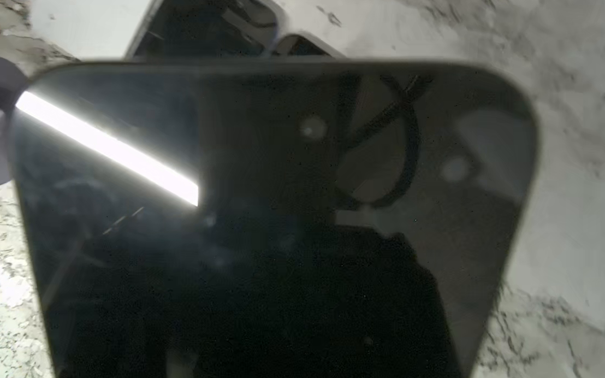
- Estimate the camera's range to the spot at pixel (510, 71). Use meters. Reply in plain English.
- Estimated at 0.259m.
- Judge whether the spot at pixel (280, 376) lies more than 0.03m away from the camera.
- yes
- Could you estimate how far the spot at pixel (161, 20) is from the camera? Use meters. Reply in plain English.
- The camera is 0.214m from the spot at pixel (161, 20).
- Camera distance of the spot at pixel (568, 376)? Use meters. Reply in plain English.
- I'd estimate 0.270m.
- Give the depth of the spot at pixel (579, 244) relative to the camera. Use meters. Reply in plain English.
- The camera is 0.269m from the spot at pixel (579, 244).
